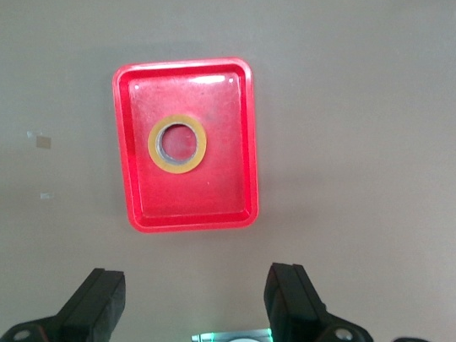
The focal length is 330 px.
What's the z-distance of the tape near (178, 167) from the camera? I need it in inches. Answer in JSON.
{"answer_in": 24.8}
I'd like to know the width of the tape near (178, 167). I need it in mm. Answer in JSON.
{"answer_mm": 110}
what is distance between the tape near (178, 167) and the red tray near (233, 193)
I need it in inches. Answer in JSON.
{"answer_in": 5.1}
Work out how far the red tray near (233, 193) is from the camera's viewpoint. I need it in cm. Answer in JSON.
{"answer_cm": 68.0}
